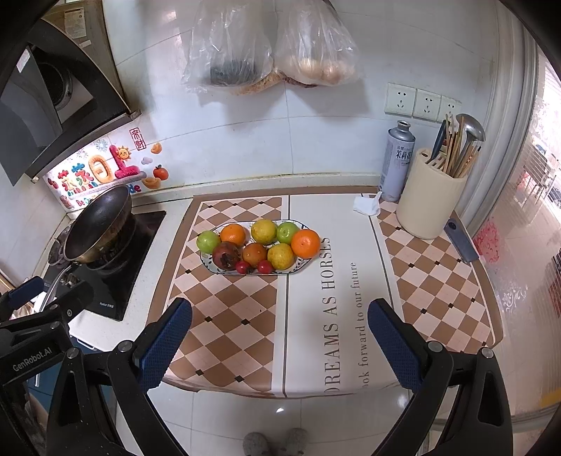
(1) How far is the cream utensil holder seen at <429, 203> located from the oval patterned plate seen at <299, 265>?
Solution: 34.5cm
(2) need distance the spray can seen at <396, 164> to the dark pomegranate seen at <226, 255>
Solution: 49.2cm
(3) is the oval patterned plate seen at <299, 265> closer than 100cm to the camera
Answer yes or no.
Solution: yes
(4) I need the actual distance from pixel <136, 158> to the black wok seen at <98, 224>, not the on-screen one.
Solution: 27.3cm
(5) What's the distance from my viewpoint to the dark pomegranate seen at <226, 255>?
Solution: 45.1cm
(6) Report the point-to-point distance between pixel <208, 307> and pixel <249, 388>.
Solution: 20.1cm
(7) how far away is the spray can seen at <396, 164> from the camera in this shot
Solution: 50.1cm
